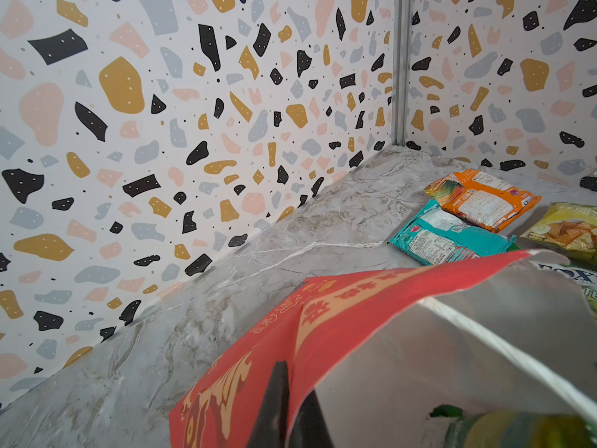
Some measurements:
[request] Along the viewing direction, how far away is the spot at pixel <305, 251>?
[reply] The depth is 19.7 inches.
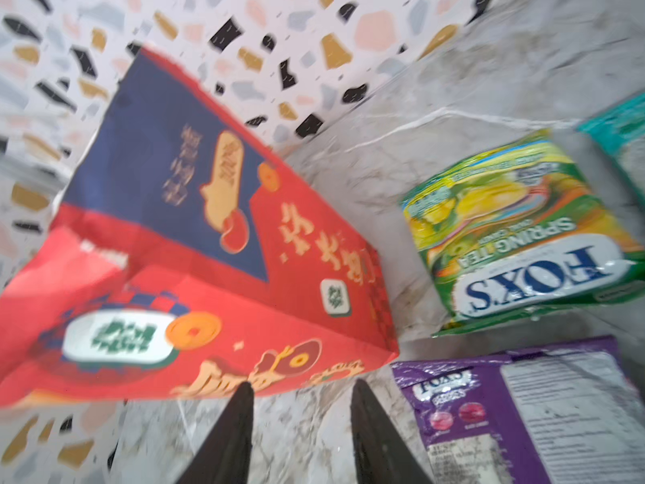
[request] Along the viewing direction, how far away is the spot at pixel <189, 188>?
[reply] The depth is 5.0 inches.
